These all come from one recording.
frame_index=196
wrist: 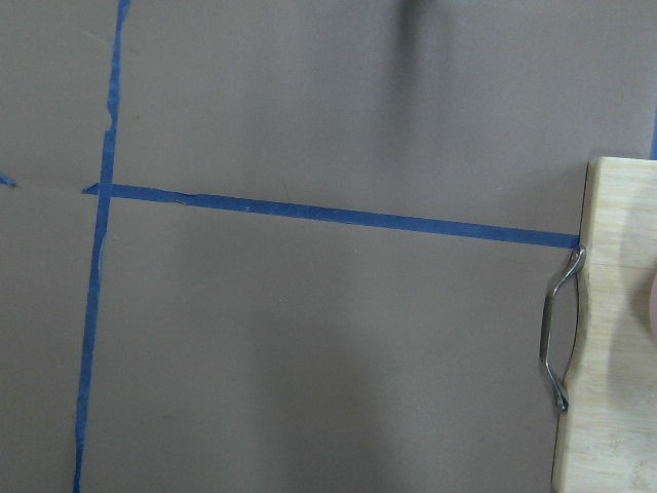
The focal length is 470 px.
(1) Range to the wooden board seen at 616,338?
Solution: Roughly 324mm.
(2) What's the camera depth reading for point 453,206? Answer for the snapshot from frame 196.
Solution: It's about 346mm away.
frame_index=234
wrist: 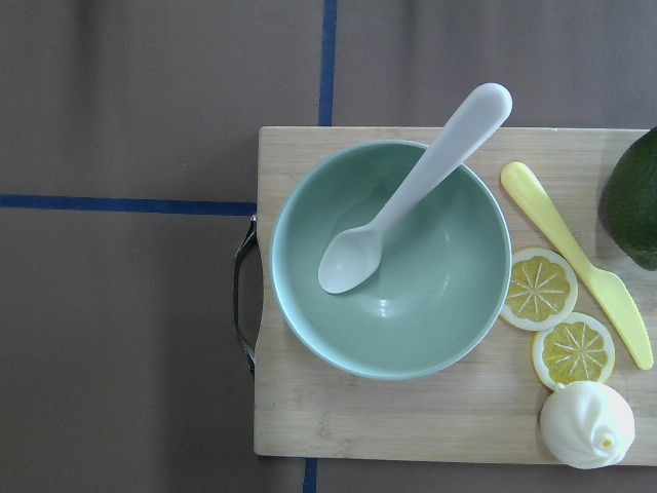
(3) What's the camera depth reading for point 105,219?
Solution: Estimated at 361mm.
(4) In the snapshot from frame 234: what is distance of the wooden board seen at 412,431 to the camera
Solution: Around 341mm.
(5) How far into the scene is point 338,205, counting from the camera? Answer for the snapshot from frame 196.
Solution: Maybe 353mm.
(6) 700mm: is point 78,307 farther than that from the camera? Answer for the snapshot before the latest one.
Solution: Nope
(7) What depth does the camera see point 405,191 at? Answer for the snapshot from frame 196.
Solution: Point 405,191 sits about 349mm away.
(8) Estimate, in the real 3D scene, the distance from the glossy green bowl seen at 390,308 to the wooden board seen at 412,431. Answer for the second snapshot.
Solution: About 97mm.
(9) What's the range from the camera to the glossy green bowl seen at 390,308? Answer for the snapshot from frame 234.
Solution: Roughly 316mm from the viewpoint.
